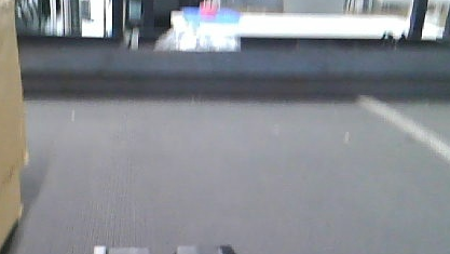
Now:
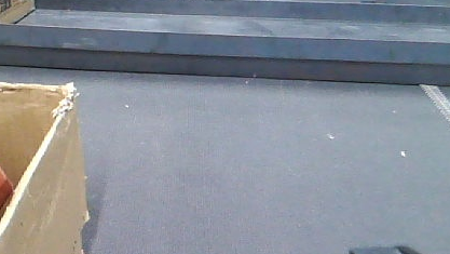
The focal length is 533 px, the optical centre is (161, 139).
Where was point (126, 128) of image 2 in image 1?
[73, 128]
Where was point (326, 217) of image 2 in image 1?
[276, 178]
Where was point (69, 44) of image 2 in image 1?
hidden
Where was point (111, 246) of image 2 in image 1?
[53, 204]
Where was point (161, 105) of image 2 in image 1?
[108, 114]
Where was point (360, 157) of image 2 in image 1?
[306, 140]
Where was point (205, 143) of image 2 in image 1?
[153, 135]
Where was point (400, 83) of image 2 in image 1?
[339, 99]
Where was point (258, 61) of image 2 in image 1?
[203, 81]
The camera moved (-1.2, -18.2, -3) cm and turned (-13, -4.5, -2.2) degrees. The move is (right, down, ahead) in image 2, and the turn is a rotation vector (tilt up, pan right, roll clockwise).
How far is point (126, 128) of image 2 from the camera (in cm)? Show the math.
In image 1: (73, 128)
Lens distortion: small
With the camera's turn undone = (73, 128) rotated by (13, 4.5, 2.2) degrees = (116, 2)
Shift in y = 2 - 128 = -126 px
Pixels from centre = 2 - 139 = -137 px
Depth = (focal length * move down - pixels from centre * move ahead) / shift = (533 * (-18.2) - (-137) * (-3)) / (-126) = (-9700.6 - 411) / (-126) = -10111.6 / (-126) = 80.3 cm
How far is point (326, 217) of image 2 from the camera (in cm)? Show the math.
In image 1: (276, 178)
Lens distortion: small
With the camera's turn undone = (276, 178) rotated by (13, 4.5, 2.2) degrees = (323, 61)
Shift in y = 61 - 217 = -156 px
Pixels from centre = 61 - 139 = -78 px
Depth = (focal length * move down - pixels from centre * move ahead) / shift = (533 * (-18.2) - (-78) * (-3)) / (-156) = (-9700.6 - 234) / (-156) = -9934.6 / (-156) = 63.7 cm
